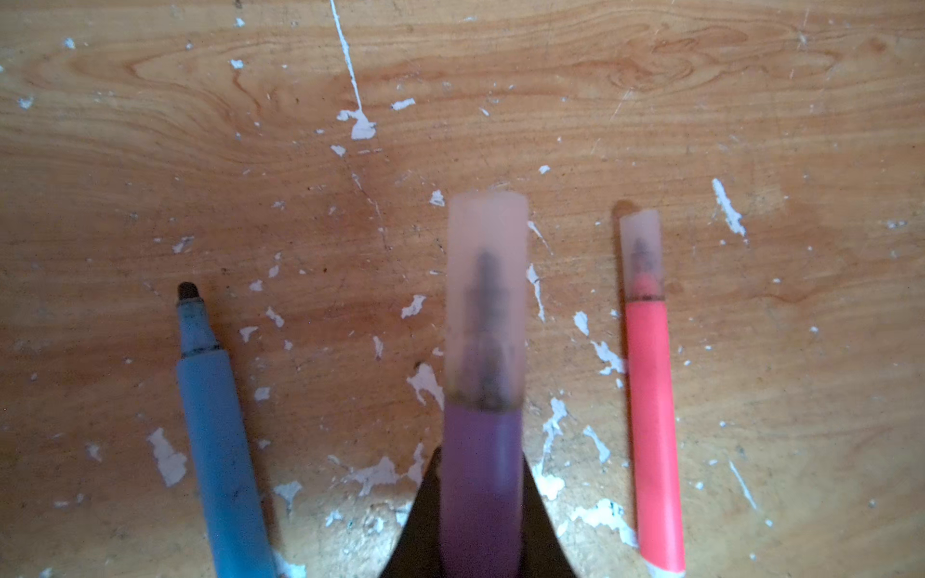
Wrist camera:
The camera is 136 mm above the table.
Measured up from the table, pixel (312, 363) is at 0 mm.
